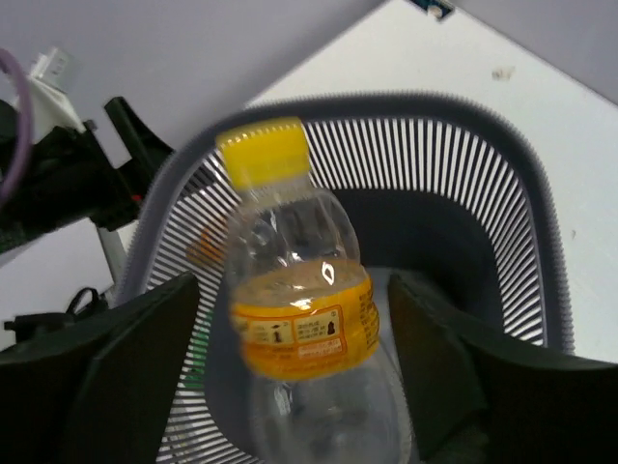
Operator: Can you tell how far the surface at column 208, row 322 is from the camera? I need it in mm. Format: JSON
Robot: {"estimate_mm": 329}
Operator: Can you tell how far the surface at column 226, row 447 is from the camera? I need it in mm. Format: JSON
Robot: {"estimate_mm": 292}
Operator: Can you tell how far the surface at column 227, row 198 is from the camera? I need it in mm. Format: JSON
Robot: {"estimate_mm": 316}
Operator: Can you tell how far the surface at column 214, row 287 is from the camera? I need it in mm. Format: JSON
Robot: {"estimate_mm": 326}
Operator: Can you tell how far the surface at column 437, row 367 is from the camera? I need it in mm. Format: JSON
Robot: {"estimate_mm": 91}
